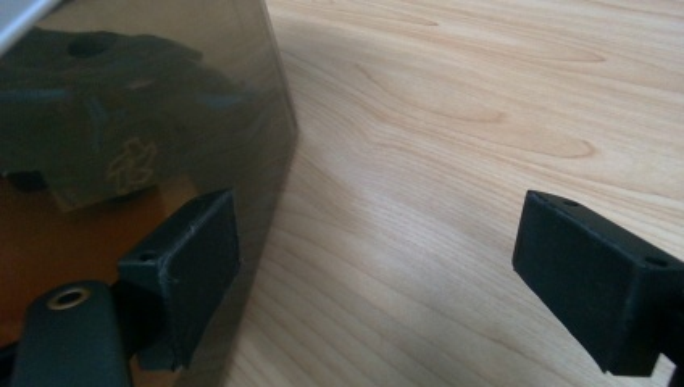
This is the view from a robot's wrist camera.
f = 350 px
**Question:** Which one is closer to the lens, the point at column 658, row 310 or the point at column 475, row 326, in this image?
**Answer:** point at column 658, row 310

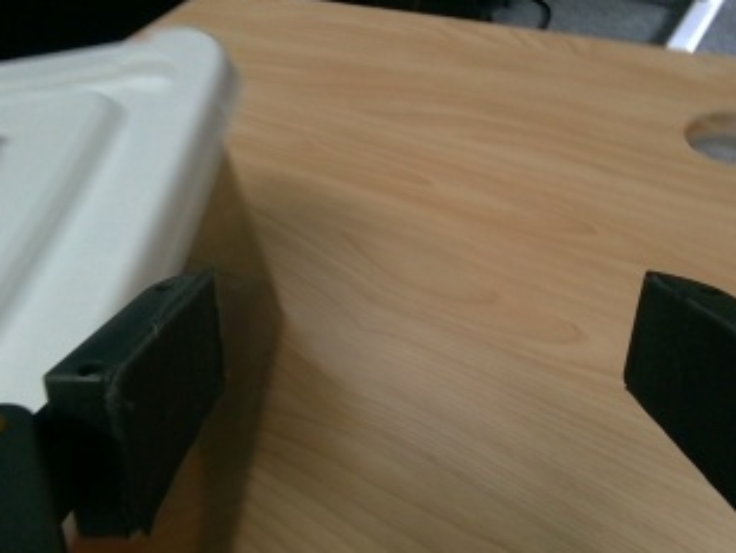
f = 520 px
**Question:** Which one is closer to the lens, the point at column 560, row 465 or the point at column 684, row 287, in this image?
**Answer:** point at column 684, row 287

